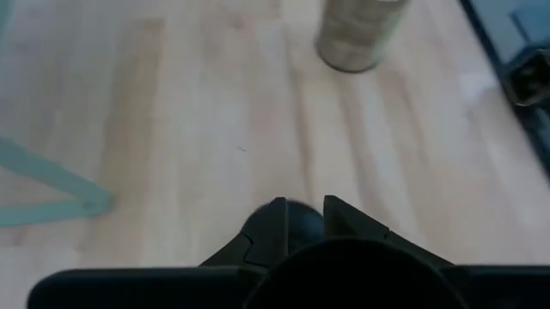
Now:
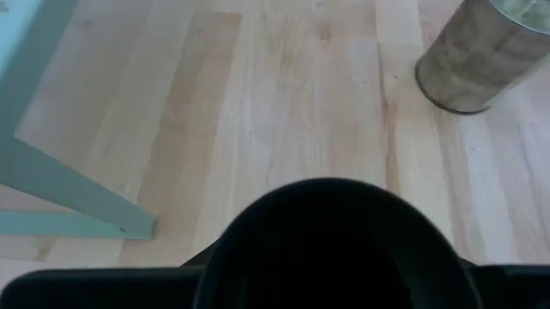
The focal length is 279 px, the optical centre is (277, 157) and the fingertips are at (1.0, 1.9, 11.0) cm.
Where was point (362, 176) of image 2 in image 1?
[278, 134]
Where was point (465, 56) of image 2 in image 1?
[339, 25]
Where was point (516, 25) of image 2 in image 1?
out of view
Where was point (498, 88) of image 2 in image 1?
[372, 47]
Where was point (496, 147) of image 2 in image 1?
[385, 97]
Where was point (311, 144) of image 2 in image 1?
[234, 115]
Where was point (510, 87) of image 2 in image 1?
[380, 44]
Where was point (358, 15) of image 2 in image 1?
[264, 2]
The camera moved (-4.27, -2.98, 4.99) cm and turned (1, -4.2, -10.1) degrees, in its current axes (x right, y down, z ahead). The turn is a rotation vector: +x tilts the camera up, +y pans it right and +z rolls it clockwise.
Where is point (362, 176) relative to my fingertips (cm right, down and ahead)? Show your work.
Match in image 1: (278, 134)
Lens distortion: small
With the camera's turn undone = (278, 134) rotated by (-1, 4.2, 10.1) degrees = (302, 141)
Shift in x = 302 - 362 = -60 px
Pixels from centre = 302 - 277 = 25 px
Depth = (focal length * move right - pixels from centre * move ahead) / shift = (279 * (-4.27) - 25 * 4.99) / (-60) = (-1191.33 - 124.75) / (-60) = -1316.08 / (-60) = 21.9 cm
Right of the camera = (x - centre x) * depth / focal length = (362 - 277) * 21.9 / 279 = 6.7 cm
Down from the camera = (y - centre y) * depth / focal length = (176 - 157) * 21.9 / 279 = 1.5 cm
Offset = (right, down, depth) - fingertips = (6.7, 1.5, 21.9) - (1.0, 1.9, 11.0) = (5.7, -0.4, 10.9) cm
Would closing now pinch that exact spot? no
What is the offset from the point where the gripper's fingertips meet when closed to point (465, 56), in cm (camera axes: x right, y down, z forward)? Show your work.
Match in image 1: (339, 25)
Lens distortion: small
With the camera's turn undone = (339, 25) rotated by (-1, 4.2, 10.1) degrees = (382, 43)
Shift in x = 382 - 465 = -83 px
Pixels from centre = 382 - 277 = 105 px
Depth = (focal length * move right - pixels from centre * move ahead) / shift = (279 * (-4.27) - 105 * 4.99) / (-83) = (-1191.33 - 523.95) / (-83) = -1715.28 / (-83) = 20.7 cm
Right of the camera: about 14.2 cm
Down from the camera: about -7.6 cm
Offset = (right, down, depth) - fingertips = (14.2, -7.6, 20.7) - (1.0, 1.9, 11.0) = (13.2, -9.5, 9.7) cm
Would closing now pinch that exact spot? no
